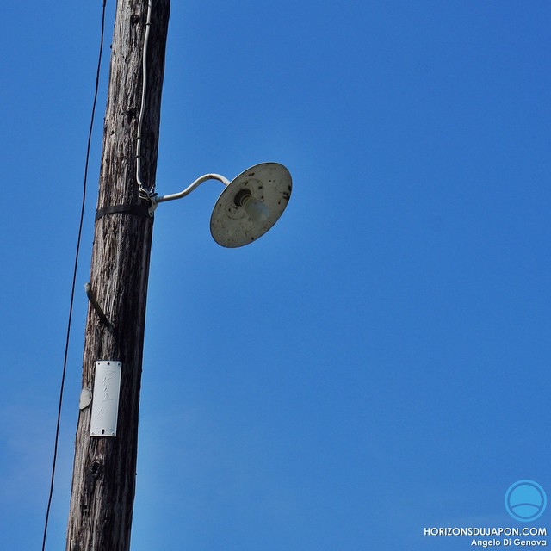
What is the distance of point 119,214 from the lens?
1043 centimetres

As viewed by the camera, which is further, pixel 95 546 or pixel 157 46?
pixel 157 46

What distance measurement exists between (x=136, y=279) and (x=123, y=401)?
2.68 ft

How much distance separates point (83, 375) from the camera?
1003cm

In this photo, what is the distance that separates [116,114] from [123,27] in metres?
0.75

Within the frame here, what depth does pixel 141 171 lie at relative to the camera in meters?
10.6

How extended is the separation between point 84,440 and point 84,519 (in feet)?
1.76

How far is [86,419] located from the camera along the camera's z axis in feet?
32.2

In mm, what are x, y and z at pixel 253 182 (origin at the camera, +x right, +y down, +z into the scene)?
(-128, -541, 10211)

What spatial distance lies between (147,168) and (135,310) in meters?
0.99

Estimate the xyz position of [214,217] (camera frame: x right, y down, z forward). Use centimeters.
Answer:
(-35, -33, 1001)

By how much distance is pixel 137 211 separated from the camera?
10.5m

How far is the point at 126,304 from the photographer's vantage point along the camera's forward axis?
10172mm

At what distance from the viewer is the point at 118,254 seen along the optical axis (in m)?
10.3

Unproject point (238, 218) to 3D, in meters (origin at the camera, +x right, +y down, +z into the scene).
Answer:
(-0.22, -0.34, 10.35)

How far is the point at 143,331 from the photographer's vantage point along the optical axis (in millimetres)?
10305

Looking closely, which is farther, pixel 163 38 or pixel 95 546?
pixel 163 38

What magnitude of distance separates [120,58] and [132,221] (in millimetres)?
1292

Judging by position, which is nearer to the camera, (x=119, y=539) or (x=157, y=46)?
(x=119, y=539)

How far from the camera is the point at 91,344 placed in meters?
10.1

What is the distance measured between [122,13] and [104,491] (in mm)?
3503
